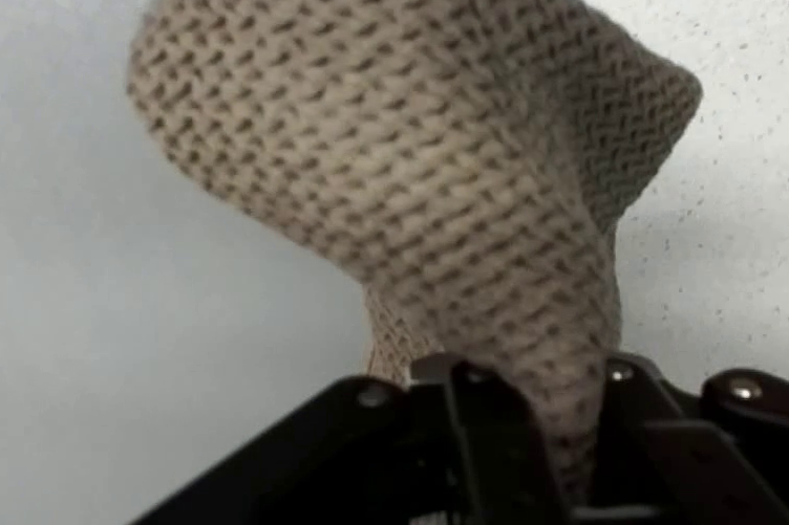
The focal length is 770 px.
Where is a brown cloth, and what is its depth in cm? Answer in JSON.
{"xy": [395, 95], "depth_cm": 11.3}
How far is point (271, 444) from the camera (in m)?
0.108
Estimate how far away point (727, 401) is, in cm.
11.6
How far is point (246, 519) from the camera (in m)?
0.094
